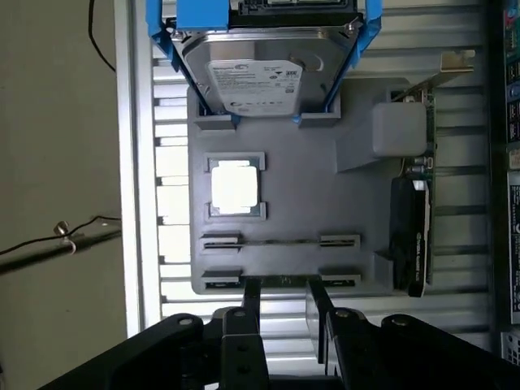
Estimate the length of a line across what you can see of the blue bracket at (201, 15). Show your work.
Physical size ≈ 2.5 cm
Endpoints: (177, 15), (228, 15)
Size in pixels = 228 − 177 = 51 px
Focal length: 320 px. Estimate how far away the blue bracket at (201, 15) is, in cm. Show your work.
Depth = focal length × physical size / size in pixels = 320 × 2.5 / 51 = 15.7 cm
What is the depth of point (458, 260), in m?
0.315
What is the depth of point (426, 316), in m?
0.318
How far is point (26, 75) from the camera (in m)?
1.149
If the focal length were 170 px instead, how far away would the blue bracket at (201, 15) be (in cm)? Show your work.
Depth = focal length × physical size / size in pixels = 170 × 2.5 / 51 = 8.3 cm
